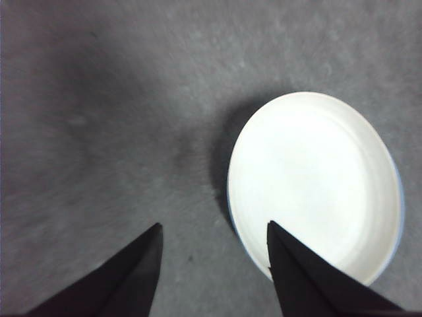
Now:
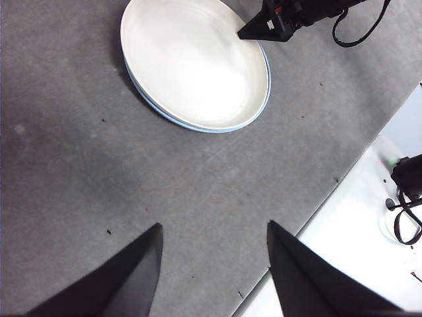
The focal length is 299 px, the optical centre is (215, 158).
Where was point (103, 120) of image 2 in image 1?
[190, 259]
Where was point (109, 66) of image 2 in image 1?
[207, 187]
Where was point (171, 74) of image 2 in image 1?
[276, 200]
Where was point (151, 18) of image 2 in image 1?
[263, 126]
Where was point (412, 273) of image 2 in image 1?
out of view
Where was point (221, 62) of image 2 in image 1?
[338, 181]
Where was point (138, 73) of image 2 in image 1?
[238, 204]
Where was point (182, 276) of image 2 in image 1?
out of view
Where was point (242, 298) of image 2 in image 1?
out of view
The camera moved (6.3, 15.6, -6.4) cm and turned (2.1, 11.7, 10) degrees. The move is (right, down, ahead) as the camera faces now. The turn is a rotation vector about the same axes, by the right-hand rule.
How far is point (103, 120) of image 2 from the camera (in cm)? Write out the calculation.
Same point in image 1: (190, 259)
Lens distortion: small
Without the rotation = (190, 259) rotated by (-2.1, -11.7, -10) degrees = (146, 283)
Disparity in y = 283 − 120 = 163 px
Pixels from centre = 283 − 158 = 125 px
Depth = (focal length × move down − pixels from centre × move ahead) ÷ disparity = (299 × 15.6 − 125 × (-6.4)) ÷ 163 = (4664.4 − (-800)) ÷ 163 = 5464.4 ÷ 163 = 33.5 cm
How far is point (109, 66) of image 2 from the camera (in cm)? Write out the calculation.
Same point in image 1: (207, 187)
Lens distortion: small
Without the rotation = (207, 187) rotated by (-2.1, -11.7, -10) degrees = (151, 205)
Disparity in y = 205 − 66 = 139 px
Pixels from centre = 205 − 158 = 47 px
Depth = (focal length × move down − pixels from centre × move ahead) ÷ disparity = (299 × 15.6 − 47 × (-6.4)) ÷ 139 = (4664.4 − (-300.8)) ÷ 139 = 4965.2 ÷ 139 = 35.7 cm
